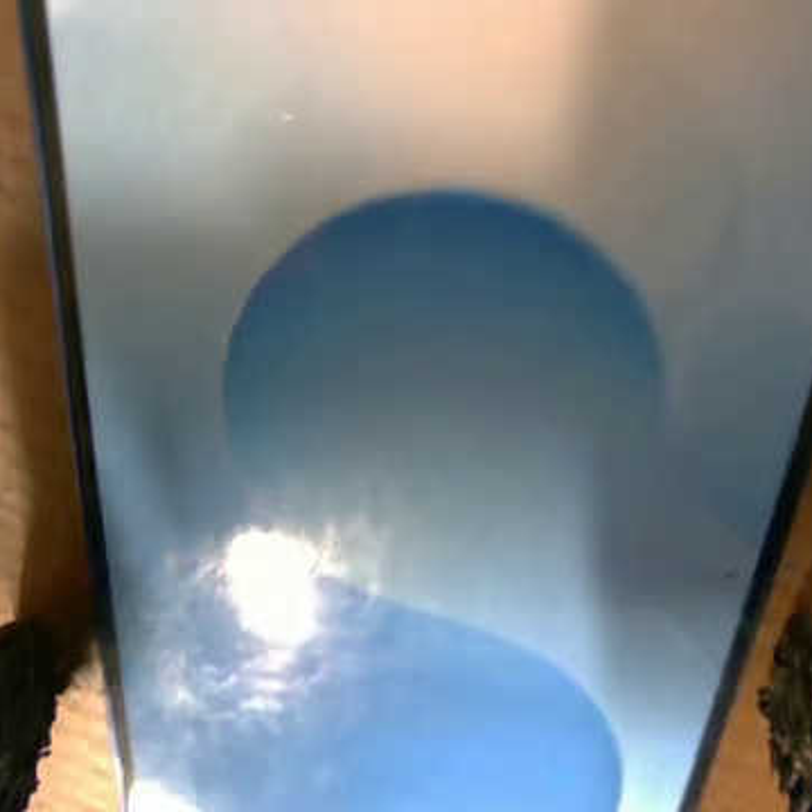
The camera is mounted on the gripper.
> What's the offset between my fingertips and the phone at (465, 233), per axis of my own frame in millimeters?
Right by 5 mm; up by 56 mm; back by 1 mm.
